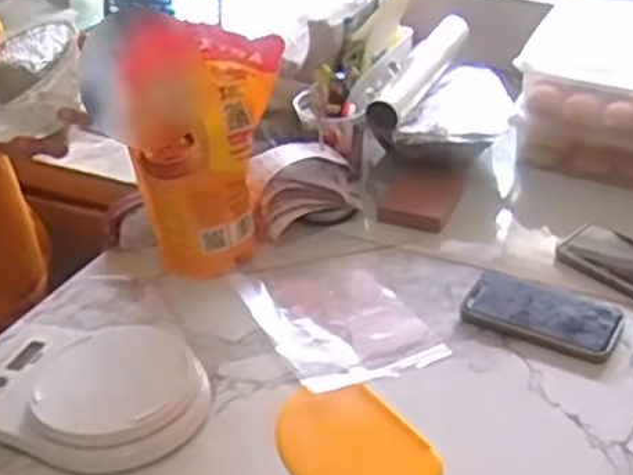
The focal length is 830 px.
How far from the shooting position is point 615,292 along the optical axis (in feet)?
2.682

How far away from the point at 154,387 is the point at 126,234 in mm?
269

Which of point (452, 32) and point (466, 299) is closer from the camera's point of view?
point (466, 299)

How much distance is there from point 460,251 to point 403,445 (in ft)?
1.300

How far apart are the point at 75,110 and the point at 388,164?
457 mm

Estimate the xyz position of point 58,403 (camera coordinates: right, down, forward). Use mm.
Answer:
(-197, 131, 682)

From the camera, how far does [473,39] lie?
1.222 meters

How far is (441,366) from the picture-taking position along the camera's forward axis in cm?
74.8

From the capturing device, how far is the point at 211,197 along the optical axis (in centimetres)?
84.1

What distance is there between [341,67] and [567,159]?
30.5 cm

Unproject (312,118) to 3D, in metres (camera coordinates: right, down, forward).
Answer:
(-0.002, -0.136, 0.971)

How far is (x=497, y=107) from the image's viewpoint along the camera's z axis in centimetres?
105.4

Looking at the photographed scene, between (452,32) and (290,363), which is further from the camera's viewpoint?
(452,32)

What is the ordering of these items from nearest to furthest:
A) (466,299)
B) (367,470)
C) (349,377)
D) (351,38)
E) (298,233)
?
(367,470), (349,377), (466,299), (298,233), (351,38)

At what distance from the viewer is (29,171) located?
106.3cm

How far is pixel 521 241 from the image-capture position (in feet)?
3.426

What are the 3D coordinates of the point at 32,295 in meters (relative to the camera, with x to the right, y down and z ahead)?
(-0.303, 0.065, 0.965)

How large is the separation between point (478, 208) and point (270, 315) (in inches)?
12.47

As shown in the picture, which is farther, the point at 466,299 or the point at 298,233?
the point at 298,233

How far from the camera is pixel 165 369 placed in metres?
0.703

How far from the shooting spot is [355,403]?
713 millimetres

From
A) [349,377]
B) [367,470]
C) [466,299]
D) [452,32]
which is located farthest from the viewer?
[452,32]

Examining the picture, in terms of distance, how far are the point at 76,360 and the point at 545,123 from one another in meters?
0.613
